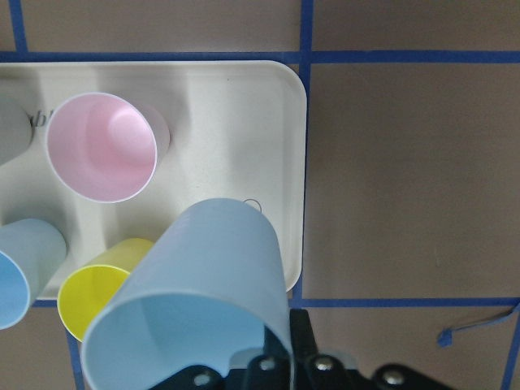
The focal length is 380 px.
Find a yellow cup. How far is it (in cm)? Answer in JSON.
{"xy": [93, 296], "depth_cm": 33.5}
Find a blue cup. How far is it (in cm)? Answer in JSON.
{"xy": [203, 277], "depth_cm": 12.2}
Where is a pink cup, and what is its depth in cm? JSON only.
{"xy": [101, 146], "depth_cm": 31.5}
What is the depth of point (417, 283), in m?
0.384
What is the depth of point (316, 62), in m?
0.322
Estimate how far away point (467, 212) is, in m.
0.361
